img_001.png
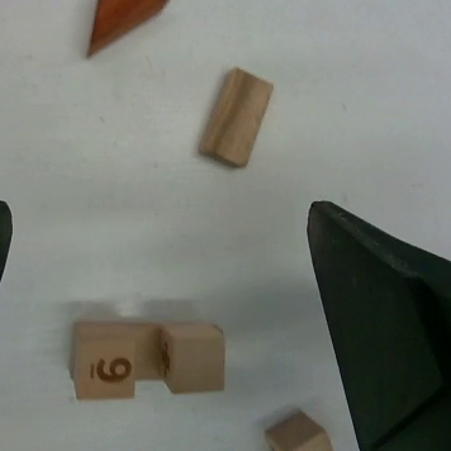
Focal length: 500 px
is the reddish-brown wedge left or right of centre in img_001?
left
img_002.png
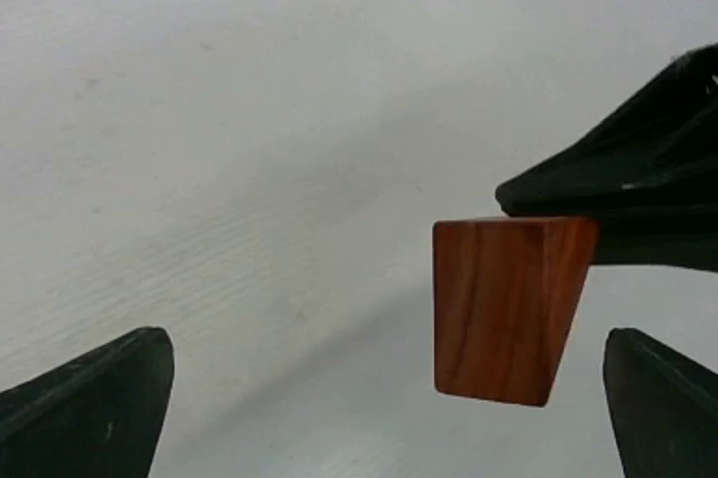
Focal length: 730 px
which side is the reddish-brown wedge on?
right
